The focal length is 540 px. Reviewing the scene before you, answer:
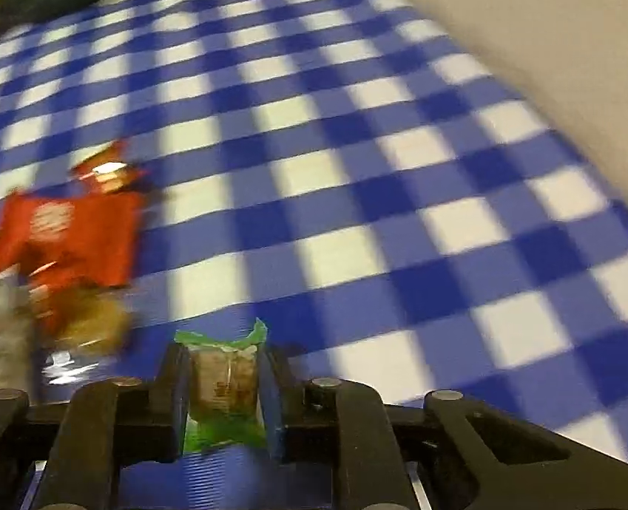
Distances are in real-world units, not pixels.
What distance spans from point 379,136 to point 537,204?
3.49 inches

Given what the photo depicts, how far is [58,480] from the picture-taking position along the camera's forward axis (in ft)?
0.200

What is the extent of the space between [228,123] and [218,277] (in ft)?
0.373

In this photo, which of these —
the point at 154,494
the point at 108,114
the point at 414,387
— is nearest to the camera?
the point at 154,494

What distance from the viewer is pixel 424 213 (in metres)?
0.237

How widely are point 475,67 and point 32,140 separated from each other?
0.279 metres

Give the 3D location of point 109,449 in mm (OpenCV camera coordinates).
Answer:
(-28, 28, 70)

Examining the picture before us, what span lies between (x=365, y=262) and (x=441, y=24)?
0.748 feet

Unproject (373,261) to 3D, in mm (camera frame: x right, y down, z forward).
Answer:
(24, 3, 222)

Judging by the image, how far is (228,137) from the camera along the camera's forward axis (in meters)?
0.289

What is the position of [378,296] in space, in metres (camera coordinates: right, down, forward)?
(0.025, 0.016, 0.209)

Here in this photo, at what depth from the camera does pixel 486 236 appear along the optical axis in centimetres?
22.4

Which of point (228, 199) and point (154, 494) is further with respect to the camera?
point (228, 199)

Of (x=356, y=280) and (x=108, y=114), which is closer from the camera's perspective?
(x=356, y=280)

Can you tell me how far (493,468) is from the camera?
70 millimetres

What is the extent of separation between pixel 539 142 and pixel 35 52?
1.321 ft

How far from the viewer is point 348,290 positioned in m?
0.212

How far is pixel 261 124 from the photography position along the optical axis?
29.5 centimetres

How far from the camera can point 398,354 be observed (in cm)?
19.1

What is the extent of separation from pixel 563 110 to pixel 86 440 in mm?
272

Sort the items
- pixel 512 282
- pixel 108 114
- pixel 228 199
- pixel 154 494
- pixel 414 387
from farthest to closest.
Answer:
pixel 108 114
pixel 228 199
pixel 512 282
pixel 414 387
pixel 154 494

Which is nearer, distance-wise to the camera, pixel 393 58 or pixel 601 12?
pixel 601 12

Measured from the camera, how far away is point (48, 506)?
56mm
